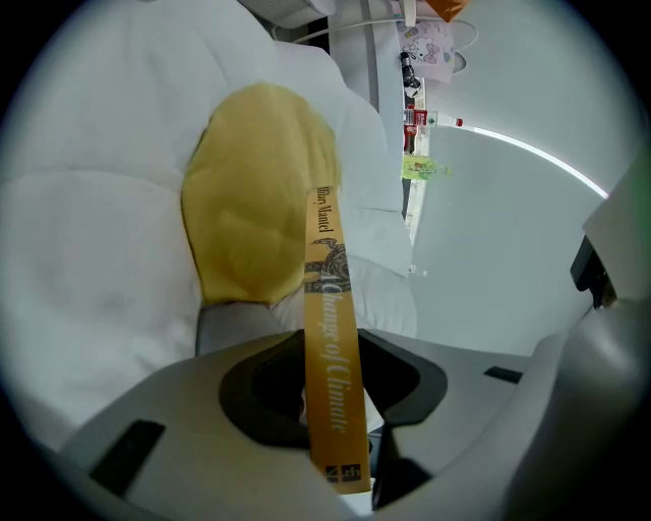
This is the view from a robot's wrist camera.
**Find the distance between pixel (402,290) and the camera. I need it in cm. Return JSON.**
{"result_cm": 43.0}

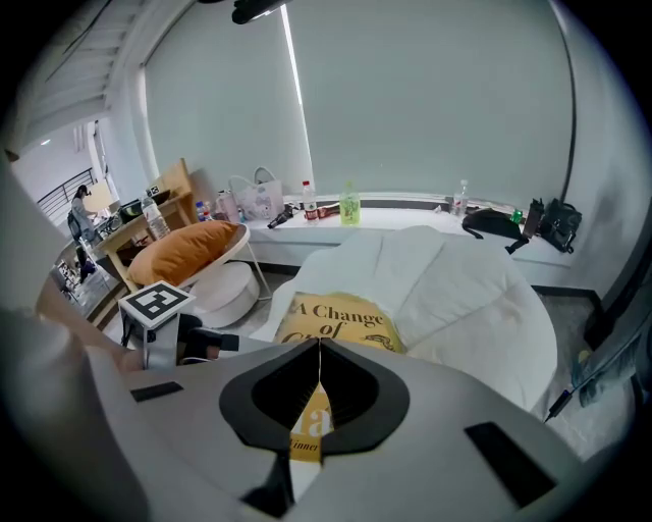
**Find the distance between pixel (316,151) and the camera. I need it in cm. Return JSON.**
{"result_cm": 71.9}

